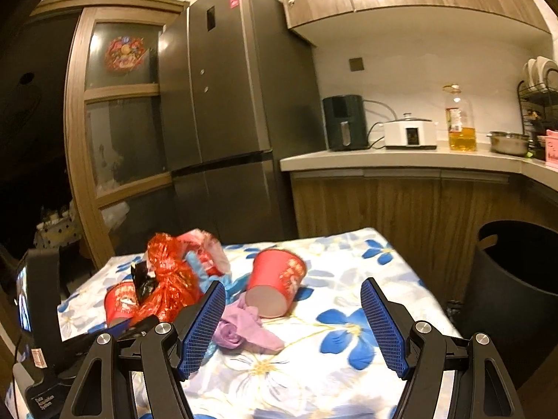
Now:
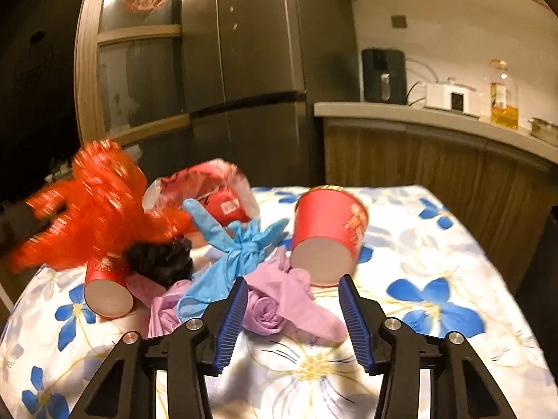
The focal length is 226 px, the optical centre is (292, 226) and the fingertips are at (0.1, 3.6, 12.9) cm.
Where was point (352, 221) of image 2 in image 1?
[288, 272]
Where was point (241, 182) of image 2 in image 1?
[215, 245]
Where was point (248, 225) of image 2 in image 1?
[221, 279]
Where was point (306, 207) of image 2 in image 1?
[257, 264]
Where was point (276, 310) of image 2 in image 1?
[236, 331]
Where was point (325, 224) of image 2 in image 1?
[266, 276]
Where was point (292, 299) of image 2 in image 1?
[245, 324]
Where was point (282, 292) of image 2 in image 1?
[238, 320]
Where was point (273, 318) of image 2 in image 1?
[234, 336]
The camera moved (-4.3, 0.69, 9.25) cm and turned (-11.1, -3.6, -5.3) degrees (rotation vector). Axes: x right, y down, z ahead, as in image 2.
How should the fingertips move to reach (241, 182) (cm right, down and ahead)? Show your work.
Same point in image 1: (215, 245)
Lens distortion: too large to triangulate
Estimated depth ≈ 29.4 cm
Right of the camera ≈ -6.9 cm
Down from the camera ≈ -5.9 cm
Offset = (right, down, depth) - fingertips = (-6.9, -5.9, 29.4) - (0.1, 3.6, 12.9) = (-7.0, -9.5, 16.5) cm
Between the fingers? no
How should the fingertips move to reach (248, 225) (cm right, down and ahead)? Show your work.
Same point in image 1: (221, 279)
Lens distortion: too large to triangulate
Estimated depth ≈ 23.7 cm
Right of the camera = (x - centre x) * depth / focal length = (248 - 292) * 23.7 / 226 = -4.6 cm
Down from the camera = (y - centre y) * depth / focal length = (225 - 226) * 23.7 / 226 = -0.1 cm
Offset = (right, down, depth) - fingertips = (-4.6, -0.1, 23.7) - (0.1, 3.6, 12.9) = (-4.7, -3.7, 10.8) cm
Between the fingers? no
